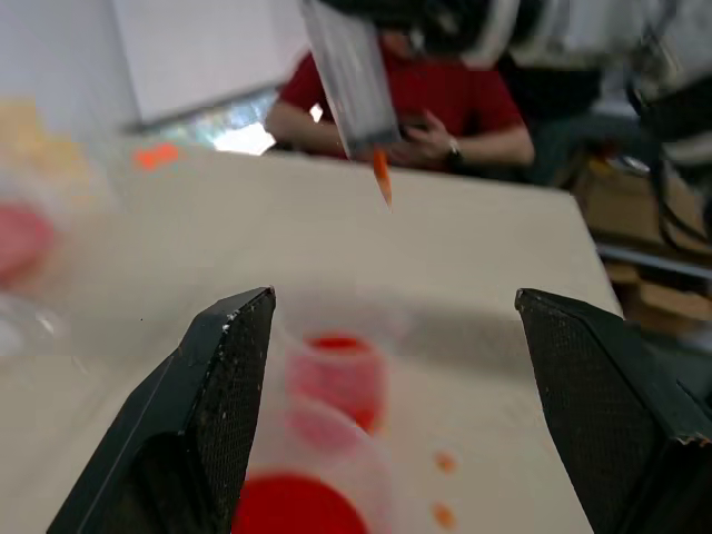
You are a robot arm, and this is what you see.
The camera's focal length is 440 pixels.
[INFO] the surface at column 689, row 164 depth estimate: 234mm.
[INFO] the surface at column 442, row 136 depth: 903mm.
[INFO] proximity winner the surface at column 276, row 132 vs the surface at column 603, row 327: The surface at column 603, row 327.
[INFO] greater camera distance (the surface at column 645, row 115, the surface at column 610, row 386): The surface at column 645, row 115.
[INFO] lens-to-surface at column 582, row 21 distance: 213mm.
